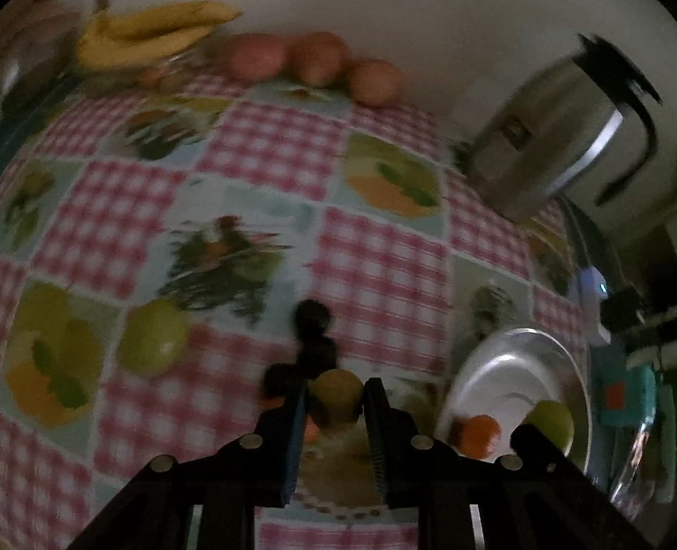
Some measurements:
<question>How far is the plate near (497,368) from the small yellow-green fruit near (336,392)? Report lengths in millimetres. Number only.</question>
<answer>198</answer>
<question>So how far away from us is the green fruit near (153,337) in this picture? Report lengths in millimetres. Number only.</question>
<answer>141</answer>
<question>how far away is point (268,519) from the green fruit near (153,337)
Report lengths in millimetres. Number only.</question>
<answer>137</answer>
